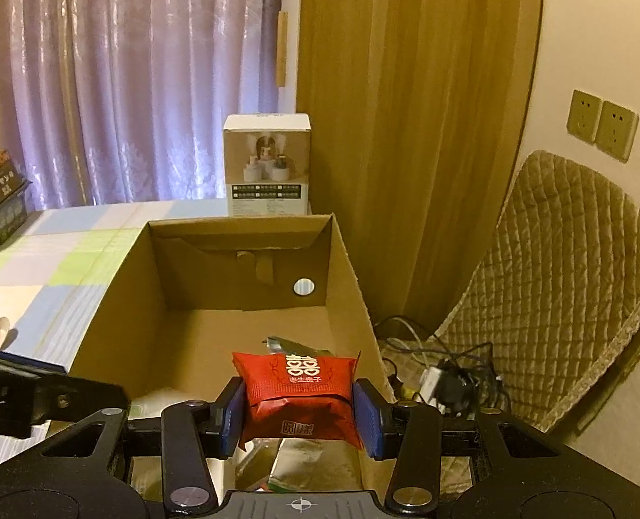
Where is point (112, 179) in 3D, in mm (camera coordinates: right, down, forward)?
(-912, -379, 1493)

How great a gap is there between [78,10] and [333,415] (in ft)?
5.580

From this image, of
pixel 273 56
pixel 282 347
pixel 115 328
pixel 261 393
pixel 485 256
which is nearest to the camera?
pixel 261 393

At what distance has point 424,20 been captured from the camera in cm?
60.0

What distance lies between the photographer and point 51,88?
45.75 inches

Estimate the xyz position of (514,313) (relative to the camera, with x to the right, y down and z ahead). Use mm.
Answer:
(386, 99, 677)

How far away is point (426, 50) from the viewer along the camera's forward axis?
0.635 metres

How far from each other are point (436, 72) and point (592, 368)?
0.594 metres

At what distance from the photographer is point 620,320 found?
0.412 meters

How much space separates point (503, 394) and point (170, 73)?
61.05 inches

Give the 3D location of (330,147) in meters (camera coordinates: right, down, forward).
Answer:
(0.021, -0.220, 0.726)

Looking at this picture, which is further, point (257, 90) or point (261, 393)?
point (257, 90)

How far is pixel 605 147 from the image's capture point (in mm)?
504

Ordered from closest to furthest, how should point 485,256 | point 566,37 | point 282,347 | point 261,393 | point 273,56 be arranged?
point 261,393
point 282,347
point 566,37
point 485,256
point 273,56

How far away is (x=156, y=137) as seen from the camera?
1.468 metres

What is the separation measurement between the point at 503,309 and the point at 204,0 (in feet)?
4.742

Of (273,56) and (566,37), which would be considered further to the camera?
(273,56)

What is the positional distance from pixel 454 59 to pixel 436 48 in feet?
0.145

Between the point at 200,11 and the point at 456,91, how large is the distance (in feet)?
3.556

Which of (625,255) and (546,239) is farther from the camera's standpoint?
(546,239)

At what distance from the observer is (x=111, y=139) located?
1.403 meters

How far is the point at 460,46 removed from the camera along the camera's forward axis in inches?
24.94

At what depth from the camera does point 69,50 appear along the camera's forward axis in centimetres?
111.5
